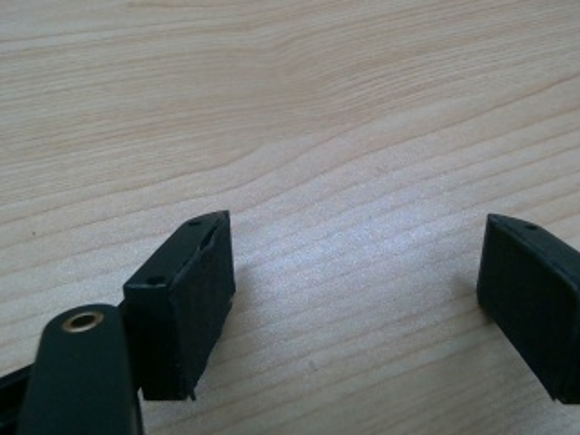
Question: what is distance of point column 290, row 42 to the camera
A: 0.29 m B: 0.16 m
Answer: B

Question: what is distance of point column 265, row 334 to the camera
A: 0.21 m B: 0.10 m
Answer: B

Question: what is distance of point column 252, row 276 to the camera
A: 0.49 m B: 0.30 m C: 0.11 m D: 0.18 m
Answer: C

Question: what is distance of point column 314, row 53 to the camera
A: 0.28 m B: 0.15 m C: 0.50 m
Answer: B

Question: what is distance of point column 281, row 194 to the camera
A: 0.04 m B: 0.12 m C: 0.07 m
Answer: B

